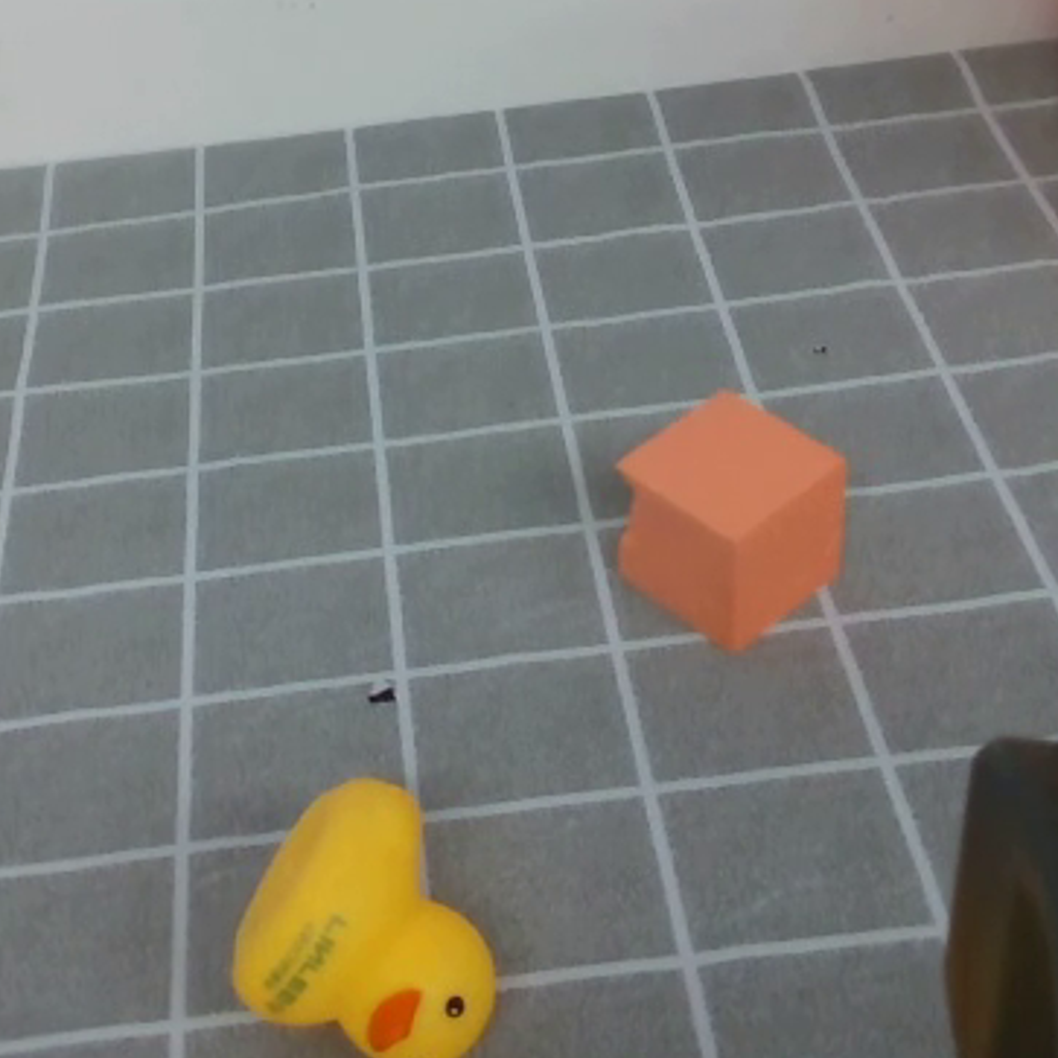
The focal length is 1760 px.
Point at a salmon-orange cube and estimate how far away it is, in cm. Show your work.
Location: (738, 520)
Endpoints: (667, 611), (790, 427)
Apparent span = sqrt((790 - 667)^2 + (611 - 427)^2) = 221 px
Real span: about 5.1 cm
Distance = focal length * real span / apparent span = 1760 * 5.1 / 221 = 40.6 cm
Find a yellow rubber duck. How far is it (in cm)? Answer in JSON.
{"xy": [359, 960], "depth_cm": 30.6}
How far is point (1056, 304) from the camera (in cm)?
48.9
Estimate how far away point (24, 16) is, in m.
0.546
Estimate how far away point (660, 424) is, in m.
0.462
